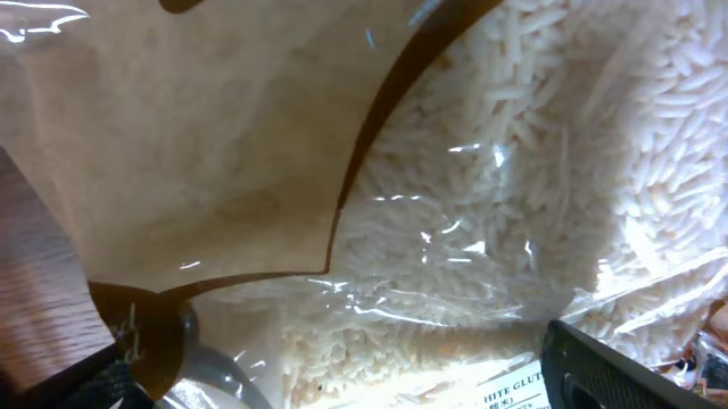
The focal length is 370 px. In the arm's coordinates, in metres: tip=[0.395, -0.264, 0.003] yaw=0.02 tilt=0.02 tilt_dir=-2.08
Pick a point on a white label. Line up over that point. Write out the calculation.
White label: pixel (514, 391)
Spot straight below the gripper: (360, 339)
Gap right in the picture: about 0.042 m
Gap up in the picture: about -0.015 m
Picture right, in the arm's axes = (cos(yaw), sin(yaw)) = (cos(0.02), sin(0.02)) = (1.000, 0.020)
Picture up, in the arm's axes = (-sin(yaw), cos(yaw)) = (-0.020, 1.000)
Move = gap right * picture right + gap up * picture up = 0.042 * (1.000, 0.020) + (-0.015) * (-0.020, 1.000) = (0.042, -0.014) m
New position = tip + move = (0.395, -0.264) + (0.042, -0.014) = (0.437, -0.278) m
Distance to move = sqrt(0.042^2 + (-0.014)^2) = 0.044 m
Lined up before moving (within 0.02 m)? 0.044 >= 0.02, so no
